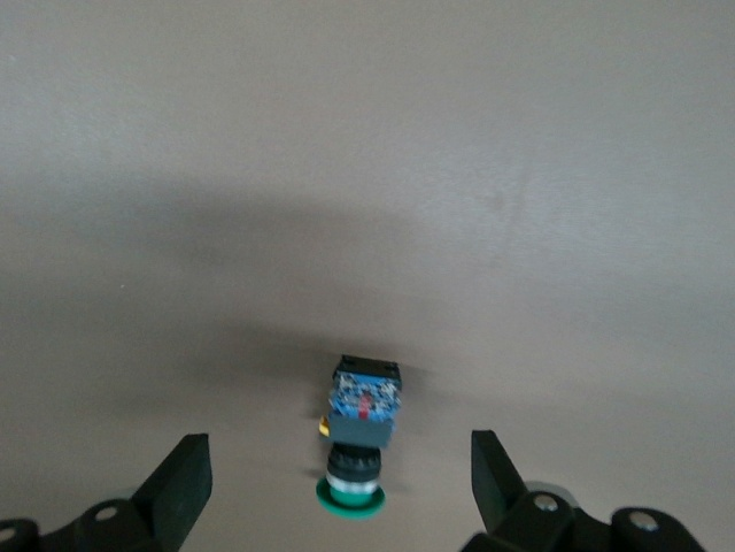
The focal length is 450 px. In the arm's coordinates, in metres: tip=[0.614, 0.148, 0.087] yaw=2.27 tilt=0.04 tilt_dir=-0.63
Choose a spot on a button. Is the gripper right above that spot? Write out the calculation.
Button: at (362, 434)
Spot straight below the gripper: (352, 380)
Offset right in the image ≈ 0.004 m
Offset up in the image ≈ -0.027 m
Image right, in the arm's axes = (cos(yaw), sin(yaw)) = (cos(2.27), sin(2.27)) = (-0.644, 0.765)
Image up, in the arm's axes = (-sin(yaw), cos(yaw)) = (-0.765, -0.644)
Move = offset right * image right + offset up * image up = 0.004 * (-0.644, 0.765) + (-0.027) * (-0.765, -0.644) = (0.018, 0.020) m
Goal = tip + move = (0.614, 0.148) + (0.018, 0.020) = (0.632, 0.168) m
Distance to move = sqrt(0.018^2 + 0.020^2) = 0.027 m
Lined up (within 0.02 m)? 0.027 >= 0.02, so no
